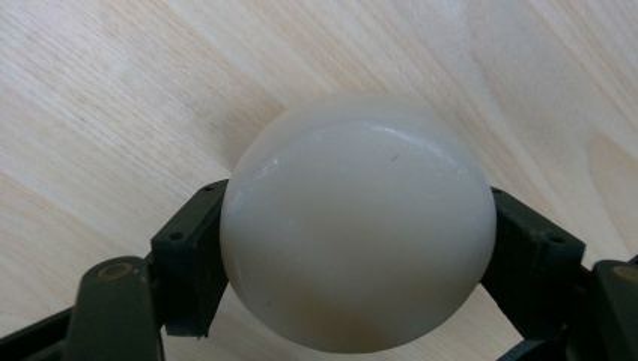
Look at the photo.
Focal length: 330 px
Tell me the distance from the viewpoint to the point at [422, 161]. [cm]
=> The camera is separated from the point at [422, 161] by 6.7 cm.
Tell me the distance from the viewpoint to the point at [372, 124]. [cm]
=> The camera is separated from the point at [372, 124] by 6.5 cm.
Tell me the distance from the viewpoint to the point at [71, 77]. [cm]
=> The camera is separated from the point at [71, 77] by 10.3 cm.
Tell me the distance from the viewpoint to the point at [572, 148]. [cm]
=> The camera is separated from the point at [572, 148] by 11.8 cm.
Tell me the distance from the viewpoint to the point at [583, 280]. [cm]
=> The camera is separated from the point at [583, 280] by 6.7 cm.
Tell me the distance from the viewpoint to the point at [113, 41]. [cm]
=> The camera is separated from the point at [113, 41] by 10.0 cm.
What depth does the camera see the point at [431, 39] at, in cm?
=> The estimated depth of the point at [431, 39] from the camera is 10.3 cm.
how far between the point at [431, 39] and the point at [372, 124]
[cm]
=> The distance of the point at [431, 39] from the point at [372, 124] is about 5.7 cm.
